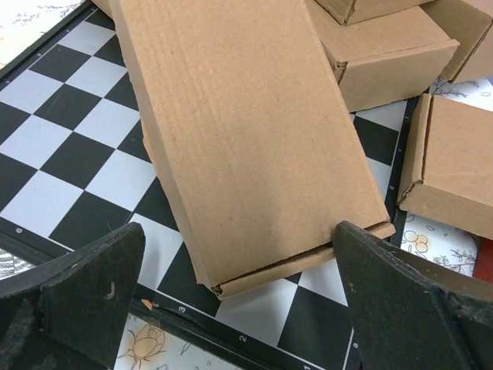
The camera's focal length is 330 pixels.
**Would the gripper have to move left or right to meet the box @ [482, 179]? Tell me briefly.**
The box @ [482, 179]? right.

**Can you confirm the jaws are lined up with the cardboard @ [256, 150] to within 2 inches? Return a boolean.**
True

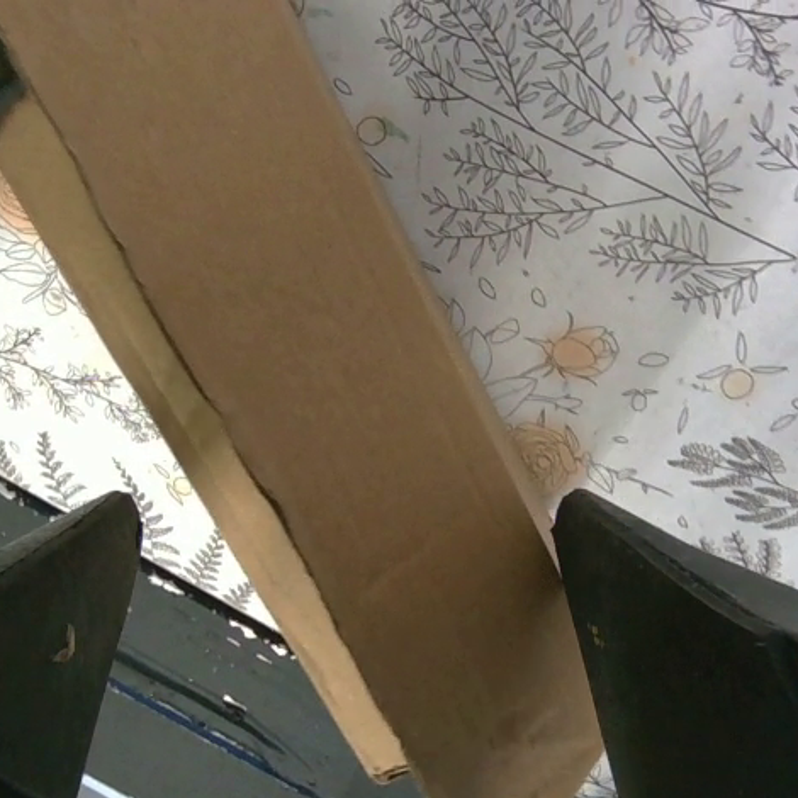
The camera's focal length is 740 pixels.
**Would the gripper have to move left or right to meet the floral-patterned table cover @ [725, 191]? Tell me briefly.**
The floral-patterned table cover? right.

